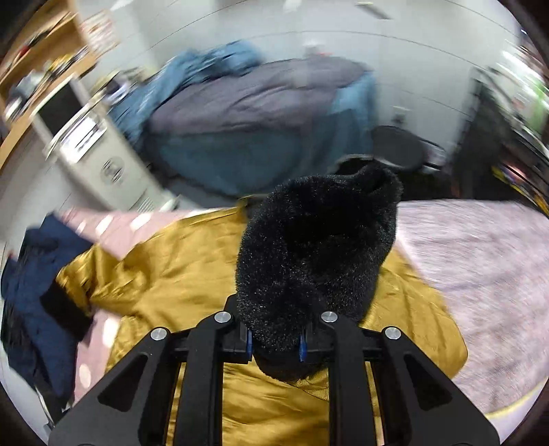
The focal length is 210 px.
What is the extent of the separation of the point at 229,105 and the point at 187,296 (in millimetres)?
656

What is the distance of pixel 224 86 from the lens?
89.9 cm

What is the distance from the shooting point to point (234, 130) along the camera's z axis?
72.6 cm

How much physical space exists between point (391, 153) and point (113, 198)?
1.49 m

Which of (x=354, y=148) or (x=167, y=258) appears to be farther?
(x=354, y=148)

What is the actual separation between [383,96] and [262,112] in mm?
775

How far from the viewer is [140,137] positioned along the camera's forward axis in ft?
3.64

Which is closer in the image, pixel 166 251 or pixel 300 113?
pixel 166 251

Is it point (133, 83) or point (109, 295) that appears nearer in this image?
point (109, 295)

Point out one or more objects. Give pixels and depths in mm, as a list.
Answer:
- white cabinet (103, 165): 897 mm
- black chair (401, 148): 732 mm

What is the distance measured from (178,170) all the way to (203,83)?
636 millimetres

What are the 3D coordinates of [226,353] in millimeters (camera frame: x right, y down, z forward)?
(-17, 47, 64)

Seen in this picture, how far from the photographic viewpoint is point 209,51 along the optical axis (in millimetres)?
1081

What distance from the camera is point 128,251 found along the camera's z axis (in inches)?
17.59

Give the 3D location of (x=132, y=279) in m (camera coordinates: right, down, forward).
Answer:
(-0.302, 0.122, 0.368)

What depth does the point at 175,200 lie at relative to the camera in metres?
1.42

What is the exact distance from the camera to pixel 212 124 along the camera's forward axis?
765 millimetres

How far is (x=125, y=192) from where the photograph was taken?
3.543 feet
